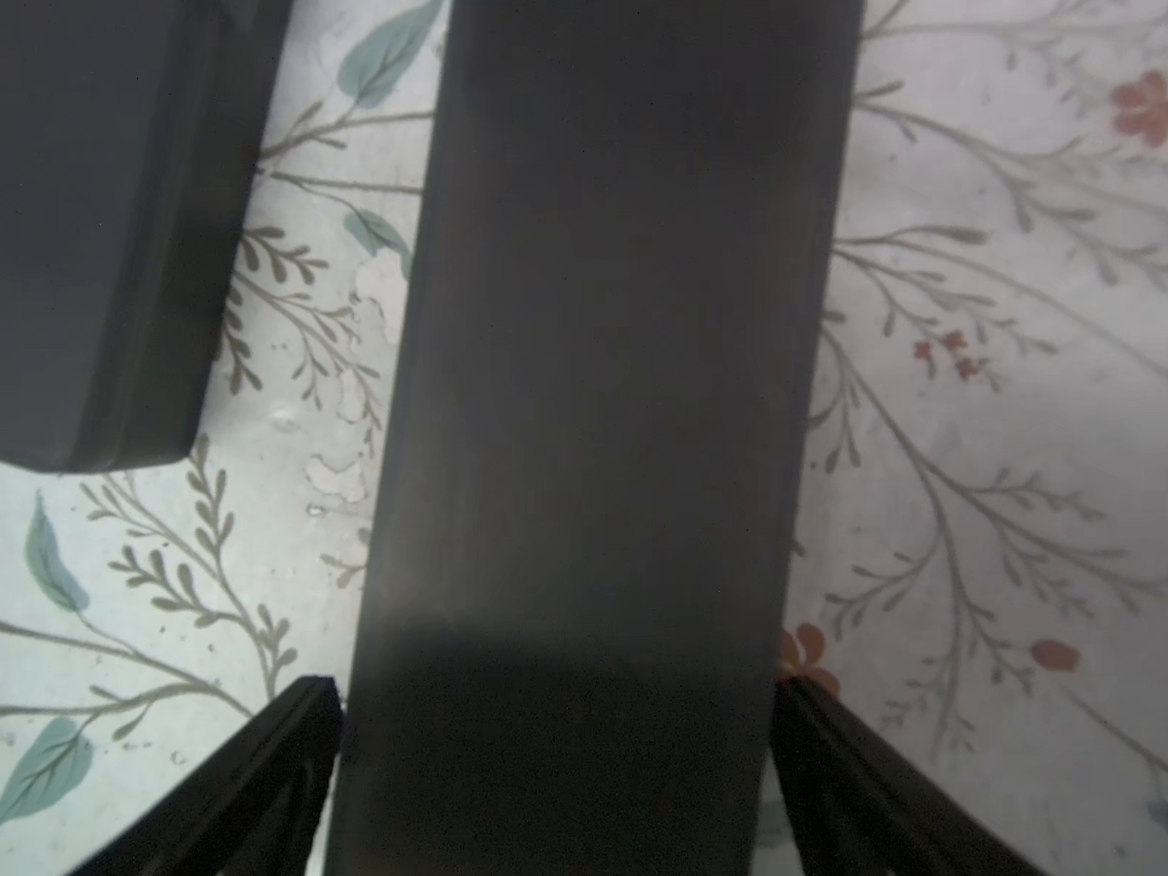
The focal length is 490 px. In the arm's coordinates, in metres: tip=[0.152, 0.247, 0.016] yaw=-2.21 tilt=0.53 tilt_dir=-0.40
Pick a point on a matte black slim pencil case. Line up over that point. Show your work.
Matte black slim pencil case: at (59, 129)
Spot straight below the gripper: (560, 690)
Error right in the picture ≈ -0.094 m
Error up in the picture ≈ 0.103 m
Picture right, in the arm's axes = (cos(yaw), sin(yaw)) = (cos(-2.21), sin(-2.21)) = (-0.597, -0.803)
Picture up, in the arm's axes = (-sin(yaw), cos(yaw)) = (0.803, -0.597)
Move = error right × picture right + error up × picture up = -0.094 × (-0.597, -0.803) + 0.103 × (0.803, -0.597) = (0.139, 0.014) m
Target = tip + move = (0.152, 0.247) + (0.139, 0.014) = (0.291, 0.261) m
Distance to move = √(0.139² + 0.014²) = 0.140 m
Lined up before the move (within 0.02 m)? 0.140 ≥ 0.02, so no
